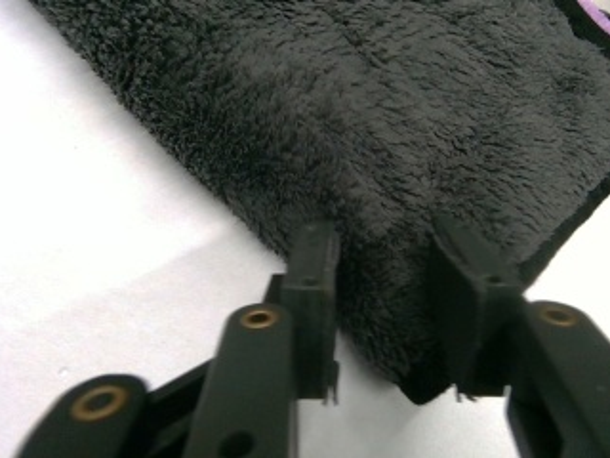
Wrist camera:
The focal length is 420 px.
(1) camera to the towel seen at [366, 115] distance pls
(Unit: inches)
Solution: 4 in
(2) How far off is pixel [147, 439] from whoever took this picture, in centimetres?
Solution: 6 cm
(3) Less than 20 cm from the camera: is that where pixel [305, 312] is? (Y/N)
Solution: Y
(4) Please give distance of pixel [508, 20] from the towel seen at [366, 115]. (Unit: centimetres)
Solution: 10 cm
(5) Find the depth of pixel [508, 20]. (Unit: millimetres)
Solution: 160 mm
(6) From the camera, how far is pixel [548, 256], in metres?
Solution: 0.11 m
